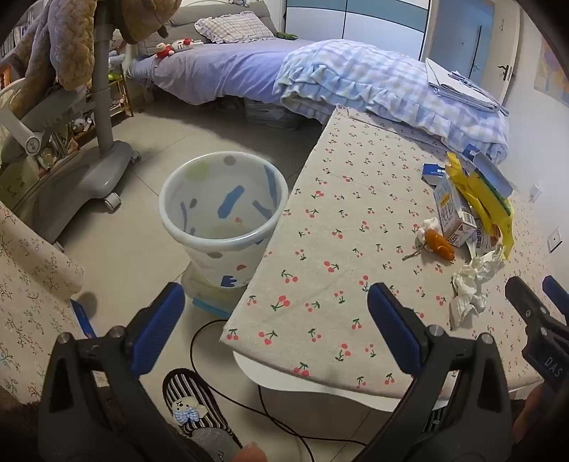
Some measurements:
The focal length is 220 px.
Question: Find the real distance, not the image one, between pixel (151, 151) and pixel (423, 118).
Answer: about 1.068m

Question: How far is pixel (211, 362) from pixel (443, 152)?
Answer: about 0.759m

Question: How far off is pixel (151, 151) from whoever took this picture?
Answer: about 0.883m

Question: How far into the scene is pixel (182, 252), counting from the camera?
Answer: about 0.571m

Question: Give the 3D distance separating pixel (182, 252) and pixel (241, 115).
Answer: about 0.861m

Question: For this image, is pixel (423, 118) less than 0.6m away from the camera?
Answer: yes

